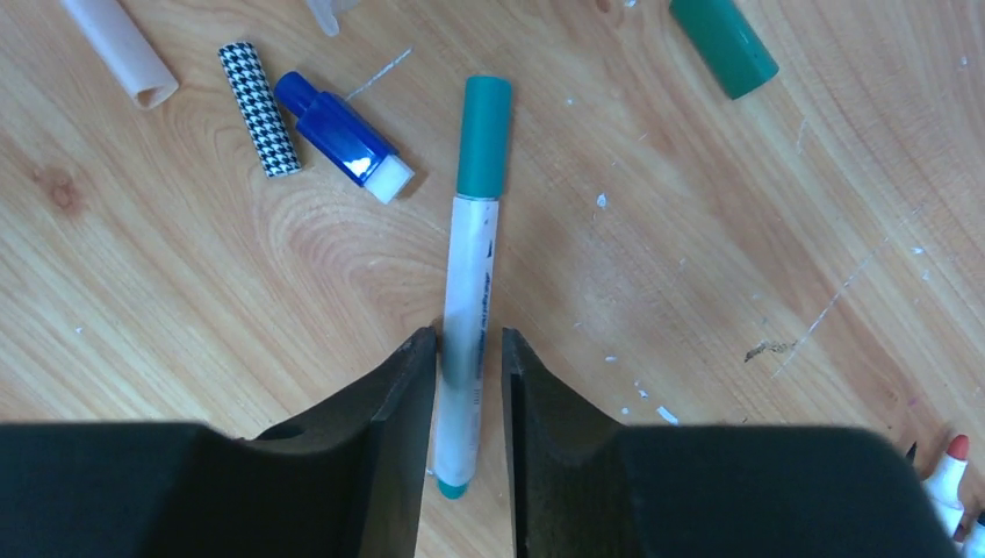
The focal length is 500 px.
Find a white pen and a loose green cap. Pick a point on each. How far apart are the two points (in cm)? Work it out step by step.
White pen: pixel (472, 291), depth ~ 14.0 cm
Loose green cap: pixel (723, 43), depth ~ 12.2 cm
Difference in the image plane ~ 8.8 cm
Depth difference = 14.0 - 12.2 = 1.8 cm
Distance = sqrt(difference in the image plane**2 + depth difference**2) = sqrt(8.8**2 + 1.8**2) = 9.0 cm
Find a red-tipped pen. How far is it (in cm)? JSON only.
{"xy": [953, 453], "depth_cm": 14.6}
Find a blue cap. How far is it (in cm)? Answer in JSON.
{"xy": [340, 136], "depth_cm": 13.0}
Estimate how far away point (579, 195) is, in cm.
14.1
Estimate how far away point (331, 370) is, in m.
0.158
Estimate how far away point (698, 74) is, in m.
0.131
